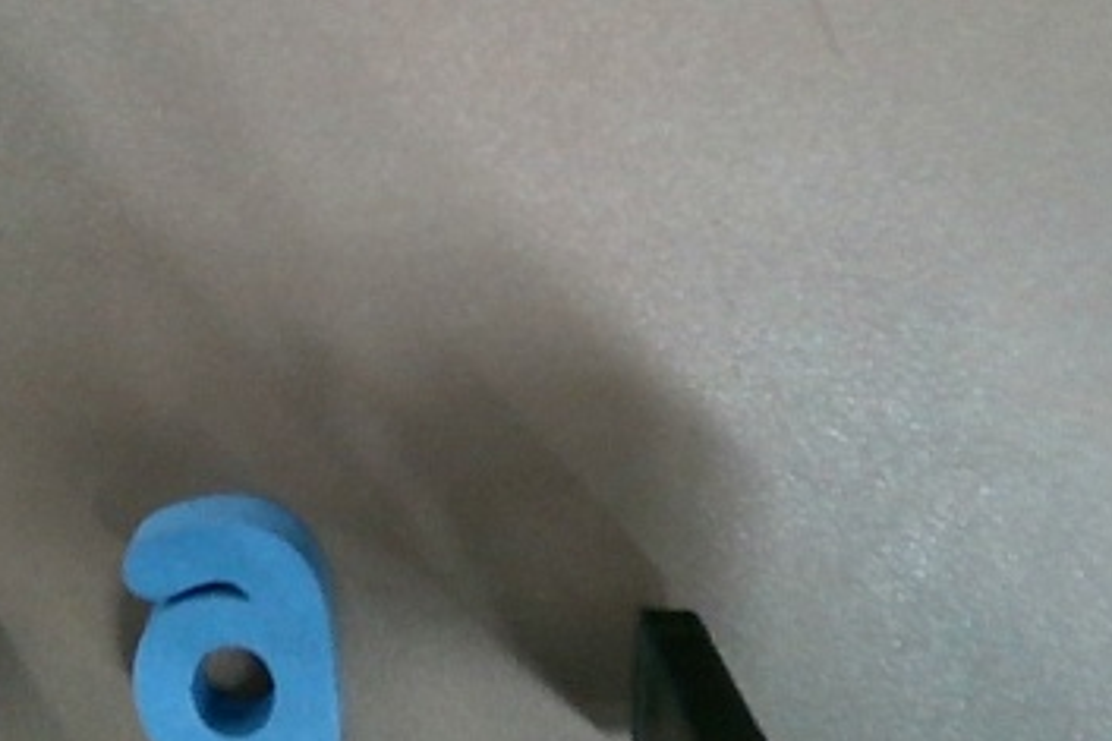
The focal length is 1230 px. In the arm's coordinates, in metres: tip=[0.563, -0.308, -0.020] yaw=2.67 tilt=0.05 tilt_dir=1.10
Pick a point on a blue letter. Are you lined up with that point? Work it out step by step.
Blue letter: pixel (225, 569)
Spot straight below the gripper: (301, 674)
Error right in the image ≈ -0.007 m
Error up in the image ≈ 0.025 m
Image right, in the arm's axes = (cos(yaw), sin(yaw)) = (cos(2.67), sin(2.67)) = (-0.891, 0.454)
Image up, in the arm's axes = (-sin(yaw), cos(yaw)) = (-0.454, -0.891)
Move = error right × image right + error up × image up = -0.007 × (-0.891, 0.454) + 0.025 × (-0.454, -0.891) = (-0.005, -0.025) m
New position = tip + move = (0.563, -0.308) + (-0.005, -0.025) = (0.558, -0.333) m
Distance to move = √((-0.005)² + (-0.025)²) = 0.025 m
Lined up (within 0.02 m)? 0.025 ≥ 0.02, so no
